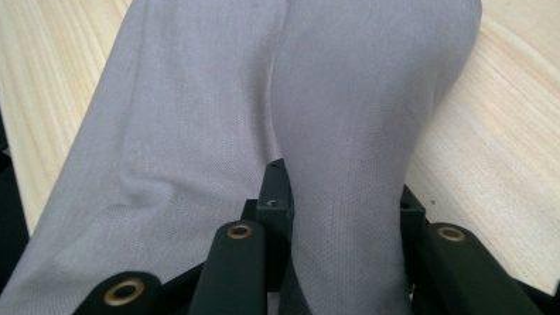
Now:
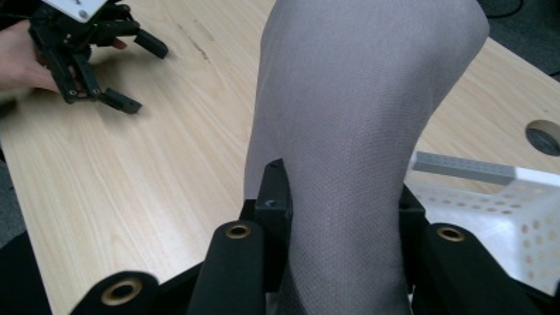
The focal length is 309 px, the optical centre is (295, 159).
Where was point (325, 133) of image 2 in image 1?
moved
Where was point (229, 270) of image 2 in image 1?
on the gripper
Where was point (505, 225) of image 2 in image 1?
out of view
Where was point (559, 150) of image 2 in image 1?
out of view
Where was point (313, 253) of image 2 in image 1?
moved
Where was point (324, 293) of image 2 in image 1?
moved
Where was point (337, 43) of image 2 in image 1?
moved
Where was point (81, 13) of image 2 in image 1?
out of view
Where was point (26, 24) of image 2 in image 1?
out of view
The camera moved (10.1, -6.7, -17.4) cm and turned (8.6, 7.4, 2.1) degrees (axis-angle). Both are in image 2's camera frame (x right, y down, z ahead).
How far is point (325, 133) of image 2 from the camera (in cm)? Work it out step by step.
Match in image 1: it moved, so can't triangulate
Depth ≈ 8.1 cm
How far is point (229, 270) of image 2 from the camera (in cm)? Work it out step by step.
Match in image 1: it moves with the camera, so can't triangulate
Depth ≈ 5.8 cm
